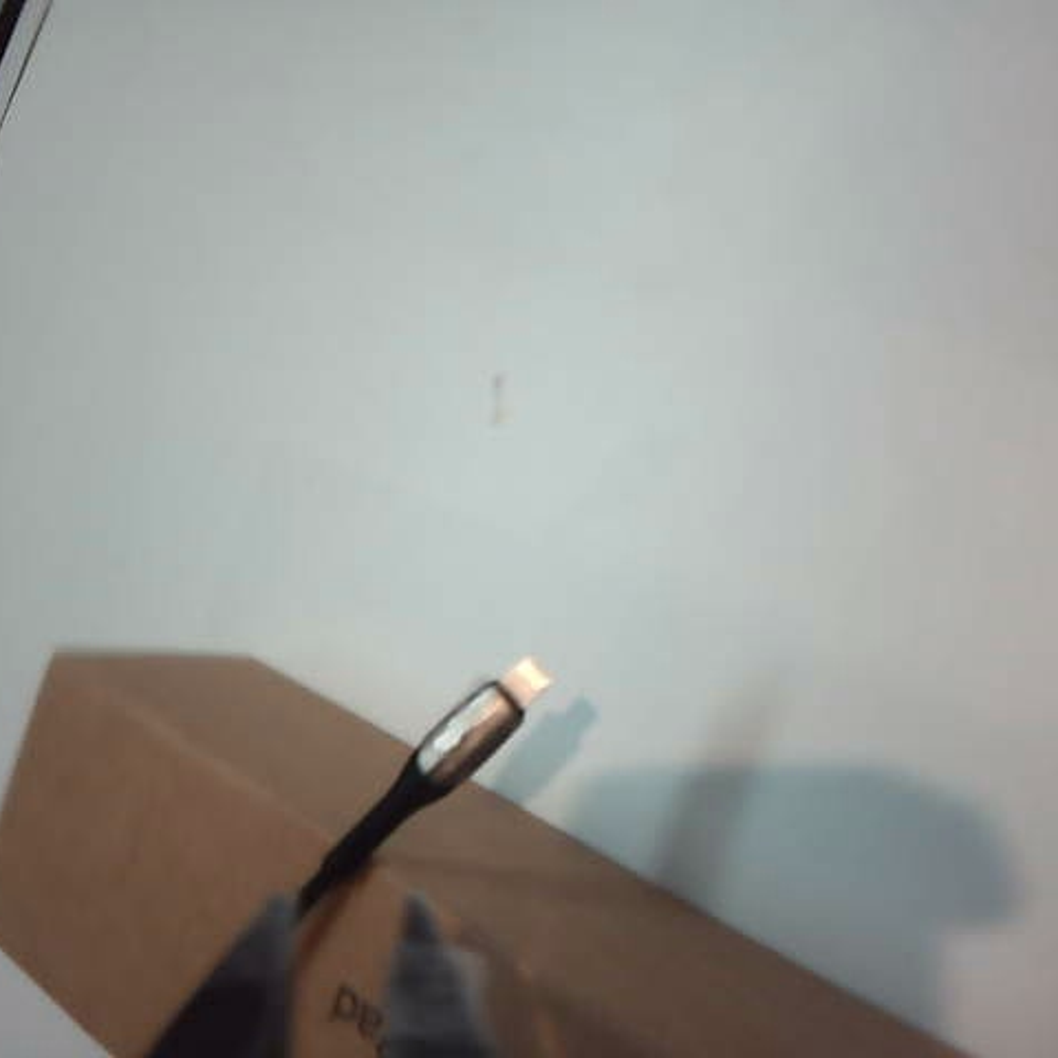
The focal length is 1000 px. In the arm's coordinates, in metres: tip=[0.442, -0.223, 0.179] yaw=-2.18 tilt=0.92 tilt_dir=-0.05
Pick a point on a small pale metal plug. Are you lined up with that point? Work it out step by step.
Small pale metal plug: at (530, 677)
Going straight down, the gripper lands at: (780, 857)
Offset right in the picture ≈ -0.026 m
Offset up in the picture ≈ 0.032 m
Picture right, in the arm's axes = (cos(yaw), sin(yaw)) = (cos(-2.18), sin(-2.18)) = (-0.572, -0.820)
Picture up, in the arm's axes = (-sin(yaw), cos(yaw)) = (0.820, -0.572)
Move = offset right × picture right + offset up × picture up = -0.026 × (-0.572, -0.820) + 0.032 × (0.820, -0.572) = (0.041, 0.003) m
New position = tip + move = (0.442, -0.223) + (0.041, 0.003) = (0.483, -0.220) m
Distance to move = √(0.041² + 0.003²) = 0.041 m
Lined up (within 0.02 m)? 0.041 ≥ 0.02, so no
